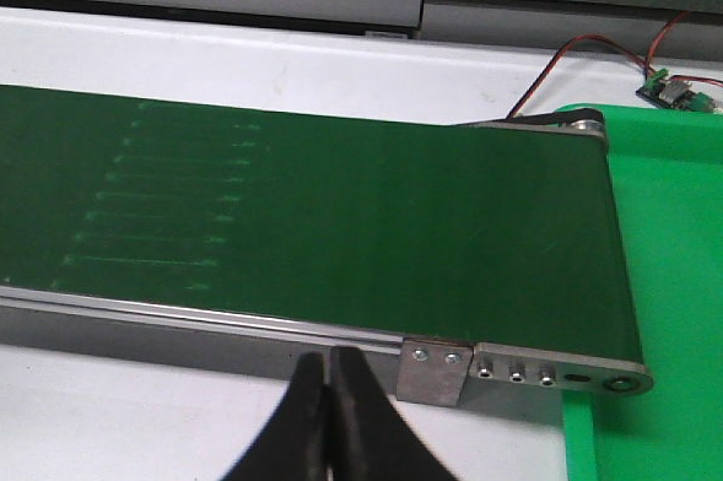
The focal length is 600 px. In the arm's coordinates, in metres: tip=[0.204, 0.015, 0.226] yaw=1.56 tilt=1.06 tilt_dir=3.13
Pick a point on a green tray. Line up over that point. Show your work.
Green tray: pixel (662, 322)
Where the gripper would land: below the image
Error right in the image ≈ 0.192 m
Error up in the image ≈ 0.139 m
Image right, in the arm's axes = (cos(yaw), sin(yaw)) = (cos(1.56), sin(1.56)) = (0.011, 1.000)
Image up, in the arm's axes = (-sin(yaw), cos(yaw)) = (-1.000, 0.011)
Move = error right * image right + error up * image up = 0.192 * (0.011, 1.000) + 0.139 * (-1.000, 0.011) = (-0.137, 0.194) m
New position = tip + move = (0.204, 0.015) + (-0.137, 0.194) = (0.067, 0.209) m
Distance to move = sqrt((-0.137)^2 + 0.194^2) = 0.237 m
Lined up to begin with (within 0.02 m)? 0.237 >= 0.02, so no
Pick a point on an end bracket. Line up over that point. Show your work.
End bracket: pixel (435, 373)
Where the gripper would land: below the image
Error right in the image ≈ 0.048 m
Error up in the image ≈ 0.090 m
Image right, in the arm's axes = (cos(yaw), sin(yaw)) = (cos(1.56), sin(1.56)) = (0.011, 1.000)
Image up, in the arm's axes = (-sin(yaw), cos(yaw)) = (-1.000, 0.011)
Move = error right * image right + error up * image up = 0.048 * (0.011, 1.000) + 0.090 * (-1.000, 0.011) = (-0.089, 0.049) m
New position = tip + move = (0.204, 0.015) + (-0.089, 0.049) = (0.115, 0.064) m
Distance to move = sqrt((-0.089)^2 + 0.049^2) = 0.102 m
Lined up to begin with (within 0.02 m)? 0.102 >= 0.02, so no
